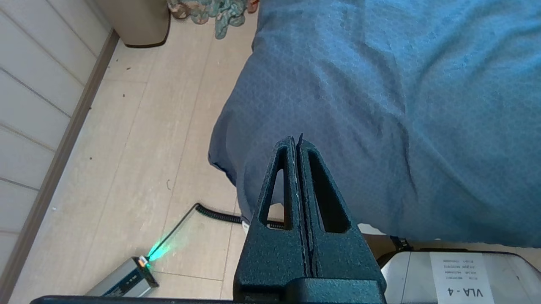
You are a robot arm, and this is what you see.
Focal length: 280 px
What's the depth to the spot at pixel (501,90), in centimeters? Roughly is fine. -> 28
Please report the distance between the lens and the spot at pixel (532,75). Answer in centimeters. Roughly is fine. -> 28
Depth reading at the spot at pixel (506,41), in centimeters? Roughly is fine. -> 30
